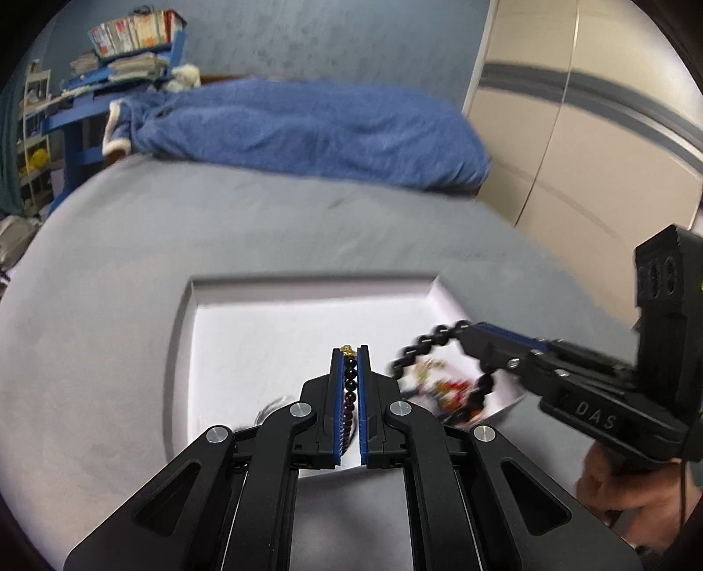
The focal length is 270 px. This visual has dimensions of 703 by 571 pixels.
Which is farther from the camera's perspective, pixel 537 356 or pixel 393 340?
pixel 393 340

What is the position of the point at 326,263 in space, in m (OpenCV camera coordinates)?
(-0.036, -0.037, 0.377)

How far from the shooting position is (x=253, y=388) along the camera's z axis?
200mm

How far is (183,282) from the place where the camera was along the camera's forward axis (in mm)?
277

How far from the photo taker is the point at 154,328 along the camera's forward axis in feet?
0.710

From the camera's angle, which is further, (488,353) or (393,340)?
(393,340)

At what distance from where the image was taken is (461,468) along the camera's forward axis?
62mm

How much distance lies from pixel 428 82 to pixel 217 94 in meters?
1.354

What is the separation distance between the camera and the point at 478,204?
92.2 cm

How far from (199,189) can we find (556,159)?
5.058 ft

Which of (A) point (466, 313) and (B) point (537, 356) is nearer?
(B) point (537, 356)

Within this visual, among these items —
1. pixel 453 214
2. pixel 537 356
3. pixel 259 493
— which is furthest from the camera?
pixel 453 214

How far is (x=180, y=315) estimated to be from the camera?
0.197 m

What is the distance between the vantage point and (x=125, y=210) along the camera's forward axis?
0.371 meters

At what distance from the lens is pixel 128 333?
19.9 cm

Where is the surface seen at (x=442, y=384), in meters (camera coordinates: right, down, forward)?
(0.087, 0.090, 0.239)

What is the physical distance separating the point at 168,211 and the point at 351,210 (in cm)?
37.6

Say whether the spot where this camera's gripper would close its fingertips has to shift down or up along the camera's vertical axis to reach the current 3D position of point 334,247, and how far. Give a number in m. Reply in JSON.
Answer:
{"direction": "up", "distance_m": 0.101}

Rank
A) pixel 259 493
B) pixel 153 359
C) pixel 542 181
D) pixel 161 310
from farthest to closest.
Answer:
pixel 542 181 > pixel 161 310 > pixel 153 359 > pixel 259 493

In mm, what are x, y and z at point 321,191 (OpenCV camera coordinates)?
(-74, -241, 629)

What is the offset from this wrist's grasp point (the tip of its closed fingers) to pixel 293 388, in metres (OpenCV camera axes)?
(-0.048, 0.046, 0.079)

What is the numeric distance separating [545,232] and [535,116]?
2.262ft

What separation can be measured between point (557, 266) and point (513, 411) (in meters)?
0.629

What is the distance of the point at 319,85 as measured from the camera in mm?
872

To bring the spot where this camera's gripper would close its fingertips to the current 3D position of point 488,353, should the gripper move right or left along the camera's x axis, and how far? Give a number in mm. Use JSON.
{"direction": "right", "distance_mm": 80}

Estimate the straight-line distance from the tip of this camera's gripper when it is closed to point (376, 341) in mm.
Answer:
145

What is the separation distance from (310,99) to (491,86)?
1374 mm
